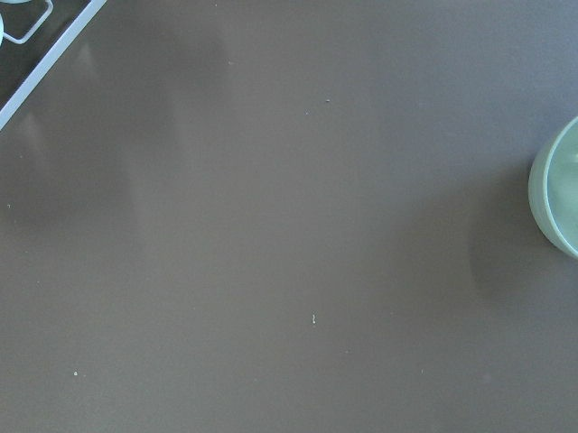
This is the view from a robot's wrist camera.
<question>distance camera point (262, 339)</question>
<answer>36.2 cm.</answer>
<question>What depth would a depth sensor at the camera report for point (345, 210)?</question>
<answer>36.8 cm.</answer>
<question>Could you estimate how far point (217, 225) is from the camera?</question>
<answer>36.0 cm.</answer>
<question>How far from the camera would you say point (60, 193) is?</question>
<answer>35.1 cm.</answer>
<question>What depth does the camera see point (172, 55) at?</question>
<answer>35.8 cm.</answer>
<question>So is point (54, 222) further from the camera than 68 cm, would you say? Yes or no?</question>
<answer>No.</answer>
